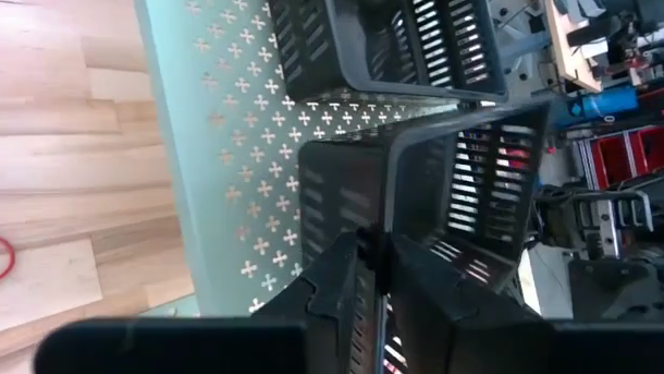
### From the camera's viewpoint, is the spot at pixel [238, 135] closer in than the spot at pixel [372, 284]? Write 1 for yes and 0 for no.
0

### Camera distance of the spot at pixel [21, 345]?
about 21.1 cm

### depth of the spot at pixel [337, 81]
about 13.4 cm

### Looking at this photo, would you say the spot at pixel [225, 260] is nearer to the camera than the spot at pixel [46, 244]? Write 1 for yes and 0 for no.
1

